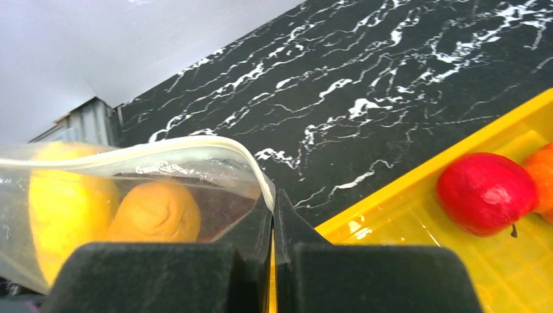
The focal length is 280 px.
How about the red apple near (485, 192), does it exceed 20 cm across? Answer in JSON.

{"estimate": false}

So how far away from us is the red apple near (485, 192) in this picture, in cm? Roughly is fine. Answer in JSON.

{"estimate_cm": 24}

